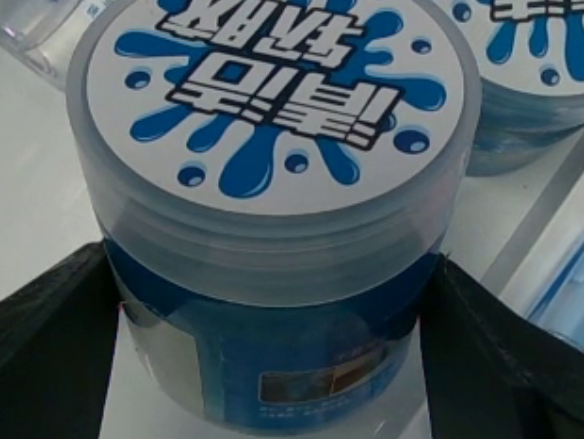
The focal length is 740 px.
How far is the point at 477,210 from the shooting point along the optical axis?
20.8 centimetres

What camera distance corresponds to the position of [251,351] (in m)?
0.118

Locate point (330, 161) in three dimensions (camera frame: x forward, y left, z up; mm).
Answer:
(99, -5, 8)

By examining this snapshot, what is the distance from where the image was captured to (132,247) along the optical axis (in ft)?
0.358

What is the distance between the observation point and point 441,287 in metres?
0.126

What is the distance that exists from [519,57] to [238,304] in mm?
90

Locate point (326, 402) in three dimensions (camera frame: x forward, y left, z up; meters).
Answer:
(0.136, -0.006, -0.033)

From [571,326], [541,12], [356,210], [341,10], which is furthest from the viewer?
[571,326]

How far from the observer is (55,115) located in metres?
0.215

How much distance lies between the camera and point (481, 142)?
186 millimetres

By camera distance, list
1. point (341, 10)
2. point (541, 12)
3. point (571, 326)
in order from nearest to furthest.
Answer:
point (341, 10) → point (541, 12) → point (571, 326)

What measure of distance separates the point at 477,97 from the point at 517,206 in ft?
0.355

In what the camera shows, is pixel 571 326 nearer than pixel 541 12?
No

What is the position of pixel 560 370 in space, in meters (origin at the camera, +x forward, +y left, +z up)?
(0.087, -0.031, -0.018)

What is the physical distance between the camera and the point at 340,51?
0.111 m

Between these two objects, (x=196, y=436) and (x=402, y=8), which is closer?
(x=402, y=8)

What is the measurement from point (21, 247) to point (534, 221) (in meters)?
0.145

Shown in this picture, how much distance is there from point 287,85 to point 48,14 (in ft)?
0.377

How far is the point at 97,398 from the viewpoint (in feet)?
0.434

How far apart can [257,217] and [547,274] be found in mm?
133

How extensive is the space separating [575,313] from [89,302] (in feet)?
0.425

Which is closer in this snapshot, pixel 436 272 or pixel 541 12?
pixel 436 272

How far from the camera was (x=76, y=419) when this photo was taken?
0.394ft
